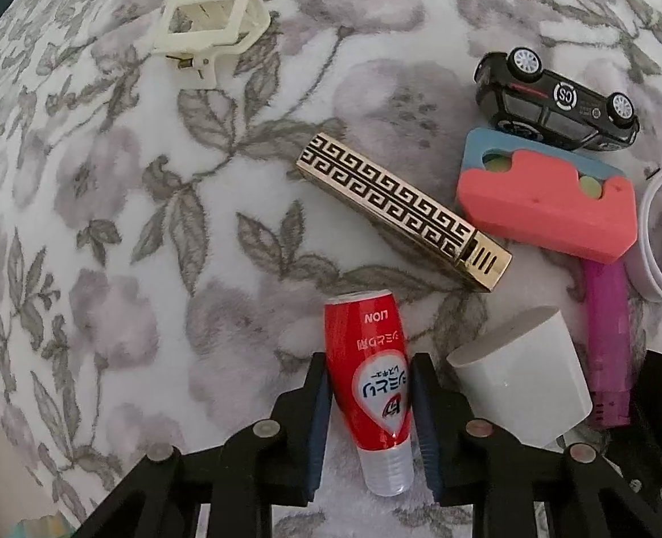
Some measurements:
Distance to the surface at (x=102, y=212) exceeds distance to the surface at (x=412, y=247) by how much? Give it in inches.
Answer: 0.9 in.
